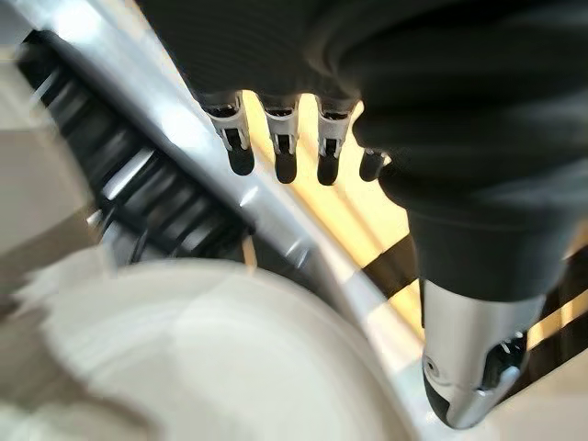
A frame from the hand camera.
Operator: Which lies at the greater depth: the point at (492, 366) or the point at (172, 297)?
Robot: point at (172, 297)
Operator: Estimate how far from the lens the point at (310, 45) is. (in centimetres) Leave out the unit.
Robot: 6
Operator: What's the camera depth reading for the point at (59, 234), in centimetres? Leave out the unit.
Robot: 15
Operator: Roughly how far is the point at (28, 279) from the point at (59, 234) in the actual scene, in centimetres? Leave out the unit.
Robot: 3
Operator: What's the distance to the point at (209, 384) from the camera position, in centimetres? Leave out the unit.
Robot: 15
